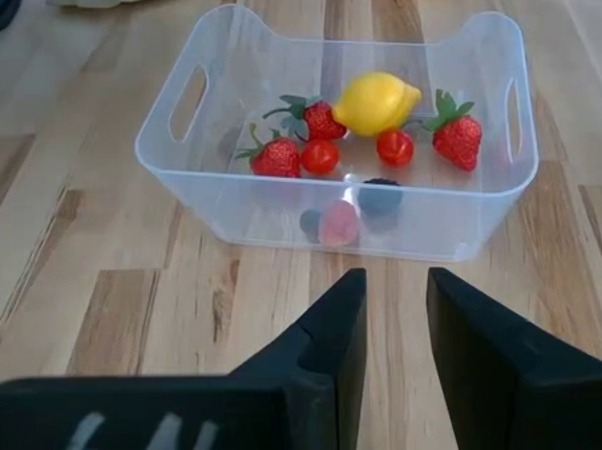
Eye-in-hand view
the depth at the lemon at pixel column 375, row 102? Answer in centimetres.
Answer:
The camera is 27.6 centimetres from the lemon at pixel column 375, row 102.
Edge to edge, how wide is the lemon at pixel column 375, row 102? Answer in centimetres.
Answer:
My estimate is 4.5 centimetres.
